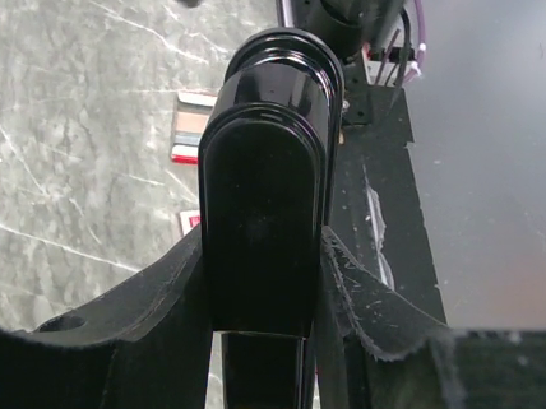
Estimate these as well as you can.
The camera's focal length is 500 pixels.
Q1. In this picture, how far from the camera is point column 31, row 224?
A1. ~39.7 cm

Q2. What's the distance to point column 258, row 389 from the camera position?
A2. ~14.5 cm

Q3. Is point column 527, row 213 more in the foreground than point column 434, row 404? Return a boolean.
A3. false

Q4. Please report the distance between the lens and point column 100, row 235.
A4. ~40.5 cm

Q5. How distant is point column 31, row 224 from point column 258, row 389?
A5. ~31.5 cm

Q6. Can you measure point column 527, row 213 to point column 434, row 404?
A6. ~52.0 cm

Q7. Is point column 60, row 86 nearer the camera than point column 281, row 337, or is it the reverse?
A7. point column 281, row 337

